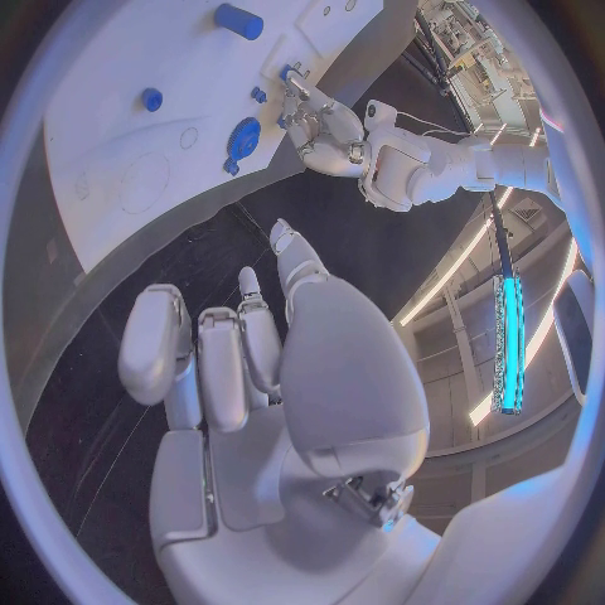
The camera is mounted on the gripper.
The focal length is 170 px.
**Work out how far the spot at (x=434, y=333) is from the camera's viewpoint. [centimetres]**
208.2 cm

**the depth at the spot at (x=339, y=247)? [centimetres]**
99.5 cm

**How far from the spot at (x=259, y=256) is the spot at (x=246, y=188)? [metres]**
0.498 m

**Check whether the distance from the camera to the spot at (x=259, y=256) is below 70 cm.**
No

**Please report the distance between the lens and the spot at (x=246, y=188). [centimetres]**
36.9 cm

